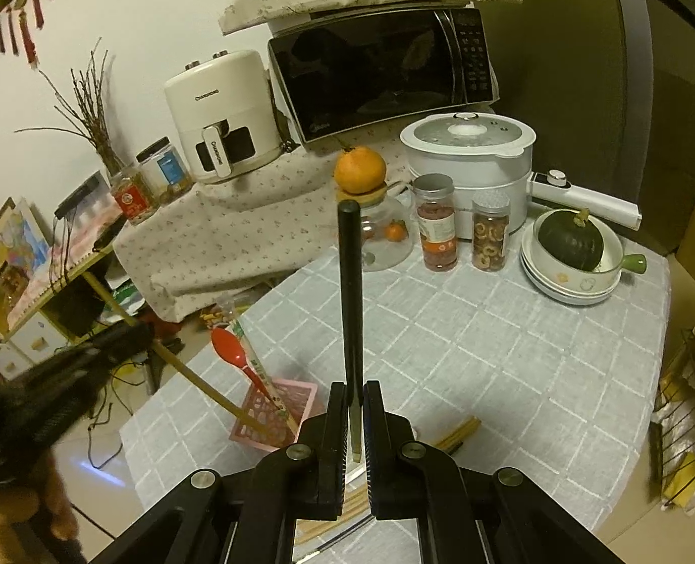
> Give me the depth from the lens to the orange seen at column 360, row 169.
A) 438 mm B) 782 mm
A) 438 mm
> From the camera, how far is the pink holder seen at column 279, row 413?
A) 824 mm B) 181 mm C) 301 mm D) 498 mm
C) 301 mm
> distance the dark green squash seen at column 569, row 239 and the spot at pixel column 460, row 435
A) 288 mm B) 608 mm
A) 288 mm
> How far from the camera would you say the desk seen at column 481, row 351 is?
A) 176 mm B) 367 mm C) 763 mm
B) 367 mm
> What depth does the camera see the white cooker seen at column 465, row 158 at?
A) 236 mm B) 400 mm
B) 400 mm
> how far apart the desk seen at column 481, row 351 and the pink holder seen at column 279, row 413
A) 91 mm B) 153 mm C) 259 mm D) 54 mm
C) 259 mm
